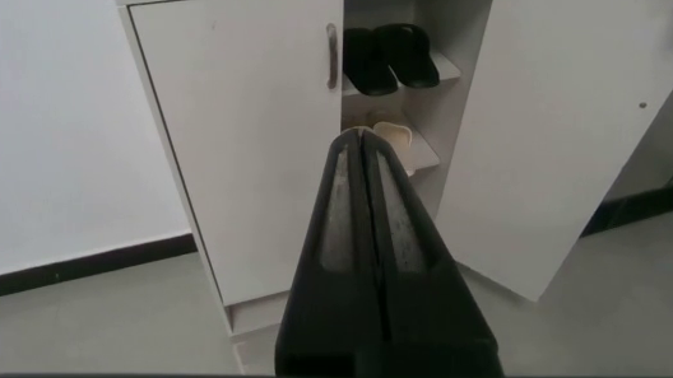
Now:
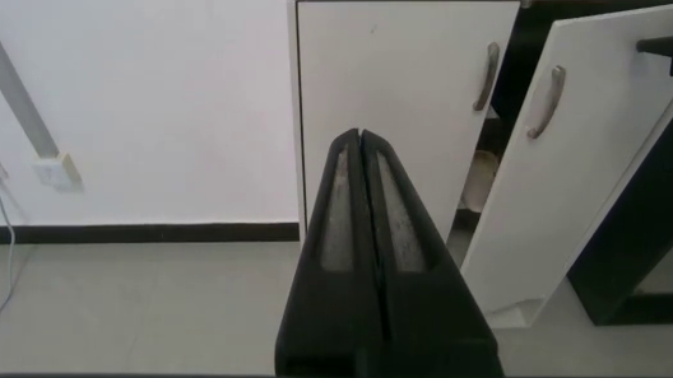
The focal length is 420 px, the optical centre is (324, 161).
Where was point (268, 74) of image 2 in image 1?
[136, 86]
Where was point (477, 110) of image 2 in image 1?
[331, 88]
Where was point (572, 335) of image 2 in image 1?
[471, 279]
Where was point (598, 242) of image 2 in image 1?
hidden
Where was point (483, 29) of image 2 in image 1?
[316, 13]
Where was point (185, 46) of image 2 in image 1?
[36, 69]
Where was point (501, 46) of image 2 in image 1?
[337, 26]
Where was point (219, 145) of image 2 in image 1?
[100, 168]
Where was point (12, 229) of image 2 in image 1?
out of view
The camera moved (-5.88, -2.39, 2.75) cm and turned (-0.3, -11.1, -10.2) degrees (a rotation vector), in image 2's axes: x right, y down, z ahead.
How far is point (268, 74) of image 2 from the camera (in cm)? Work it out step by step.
Same point in image 1: (136, 86)
Lens distortion: small
With the camera's turn undone = (136, 86) rotated by (0.3, 11.1, 10.2) degrees = (241, 65)
Disparity in x = 241 - 268 = -27 px
Pixels from centre = 241 - 324 = -83 px
Depth = (focal length * move right - pixels from centre * move ahead) / disparity = (420 * (-5.88) - (-83) * 2.75) / (-27) = (-2469.6 - (-228.25)) / (-27) = -2241.35 / (-27) = 83.0 cm
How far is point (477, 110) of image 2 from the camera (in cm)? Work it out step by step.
Same point in image 1: (331, 88)
Lens distortion: small
With the camera's turn undone = (331, 88) rotated by (0.3, 11.1, 10.2) degrees = (427, 94)
Disparity in x = 427 - 477 = -50 px
Pixels from centre = 427 - 324 = 103 px
Depth = (focal length * move right - pixels from centre * move ahead) / disparity = (420 * (-5.88) - 103 * 2.75) / (-50) = (-2469.6 - 283.25) / (-50) = -2752.85 / (-50) = 55.1 cm
